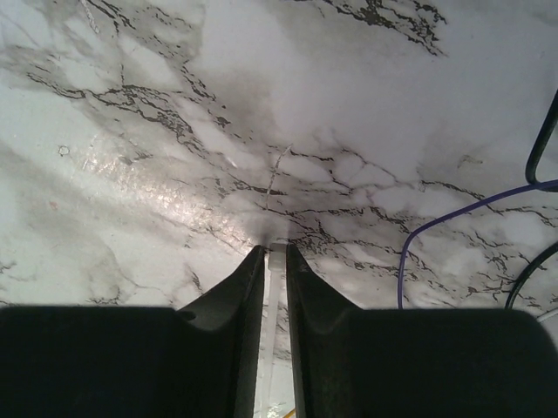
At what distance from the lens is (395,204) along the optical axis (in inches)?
5.46

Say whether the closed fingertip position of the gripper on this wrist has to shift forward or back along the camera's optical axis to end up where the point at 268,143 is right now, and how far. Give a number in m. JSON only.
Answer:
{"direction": "back", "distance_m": 0.019}

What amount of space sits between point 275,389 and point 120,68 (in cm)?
18.3

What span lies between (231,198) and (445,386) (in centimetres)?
12.0

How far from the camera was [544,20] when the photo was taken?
106 millimetres

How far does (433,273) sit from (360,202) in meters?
0.051

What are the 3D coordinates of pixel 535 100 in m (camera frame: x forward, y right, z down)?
(0.117, 0.088, -0.038)

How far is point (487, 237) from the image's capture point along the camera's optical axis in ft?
0.470

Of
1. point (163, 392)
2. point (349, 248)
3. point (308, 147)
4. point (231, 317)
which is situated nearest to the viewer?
point (163, 392)

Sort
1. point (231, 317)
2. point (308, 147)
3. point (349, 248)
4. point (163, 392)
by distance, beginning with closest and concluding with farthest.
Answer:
point (163, 392), point (231, 317), point (308, 147), point (349, 248)

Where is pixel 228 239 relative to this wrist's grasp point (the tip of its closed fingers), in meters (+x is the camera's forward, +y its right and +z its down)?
(0.003, -0.017, -0.005)

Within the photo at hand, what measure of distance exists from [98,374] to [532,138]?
0.484 ft

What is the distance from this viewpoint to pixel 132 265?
0.163m

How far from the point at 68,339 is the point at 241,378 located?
3.9 centimetres

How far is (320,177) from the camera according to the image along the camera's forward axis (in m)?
0.135

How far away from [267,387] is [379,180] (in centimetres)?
14.1

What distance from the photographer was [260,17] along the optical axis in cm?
11.1

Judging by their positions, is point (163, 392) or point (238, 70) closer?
point (163, 392)

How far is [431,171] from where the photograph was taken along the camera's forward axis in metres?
0.131

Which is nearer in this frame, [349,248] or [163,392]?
[163,392]

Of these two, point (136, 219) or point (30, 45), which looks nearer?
point (30, 45)

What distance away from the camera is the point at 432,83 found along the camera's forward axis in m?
0.117

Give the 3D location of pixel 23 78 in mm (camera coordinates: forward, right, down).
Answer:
(125, -95, -49)

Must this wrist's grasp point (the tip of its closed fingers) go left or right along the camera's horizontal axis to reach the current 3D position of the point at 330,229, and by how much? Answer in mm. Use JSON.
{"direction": "right", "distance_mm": 27}

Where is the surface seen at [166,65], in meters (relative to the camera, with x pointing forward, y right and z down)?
(0.120, -0.040, -0.051)

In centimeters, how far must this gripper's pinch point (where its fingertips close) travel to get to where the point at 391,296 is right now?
6.3

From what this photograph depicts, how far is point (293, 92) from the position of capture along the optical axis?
12.1 cm
